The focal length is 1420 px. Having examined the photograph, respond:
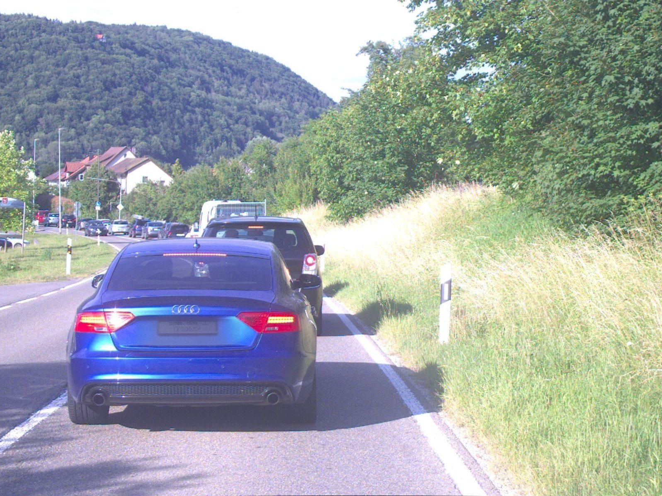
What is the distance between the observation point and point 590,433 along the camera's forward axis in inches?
333

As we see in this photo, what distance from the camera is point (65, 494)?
798 cm

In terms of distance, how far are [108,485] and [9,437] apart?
181cm

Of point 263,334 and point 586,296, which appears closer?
point 263,334

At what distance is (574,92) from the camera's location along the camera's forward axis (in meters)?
26.4

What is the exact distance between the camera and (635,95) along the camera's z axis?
23.6 m

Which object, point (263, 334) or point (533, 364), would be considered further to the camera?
point (533, 364)

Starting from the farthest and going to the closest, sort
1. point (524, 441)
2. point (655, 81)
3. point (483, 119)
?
point (483, 119), point (655, 81), point (524, 441)

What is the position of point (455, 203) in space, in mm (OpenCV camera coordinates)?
(4747, -1684, 53813)

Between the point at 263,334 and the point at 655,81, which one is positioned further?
the point at 655,81

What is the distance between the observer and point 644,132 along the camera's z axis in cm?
2362

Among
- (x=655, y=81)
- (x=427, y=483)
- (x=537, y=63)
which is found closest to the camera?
(x=427, y=483)

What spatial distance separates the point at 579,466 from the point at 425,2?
26659 mm

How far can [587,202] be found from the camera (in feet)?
80.5

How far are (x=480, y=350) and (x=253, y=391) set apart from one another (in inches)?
223

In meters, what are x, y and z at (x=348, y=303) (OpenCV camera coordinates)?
(0.33, 1.05, 26.87)

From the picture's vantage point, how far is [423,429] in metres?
10.5

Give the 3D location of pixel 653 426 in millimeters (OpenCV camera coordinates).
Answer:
(1881, 1034, 8251)

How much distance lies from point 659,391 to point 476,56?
24496 millimetres

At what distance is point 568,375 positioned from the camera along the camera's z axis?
12.6 meters

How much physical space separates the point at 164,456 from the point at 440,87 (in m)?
25.8

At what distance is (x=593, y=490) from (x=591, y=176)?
20.4 metres

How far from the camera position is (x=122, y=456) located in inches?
367
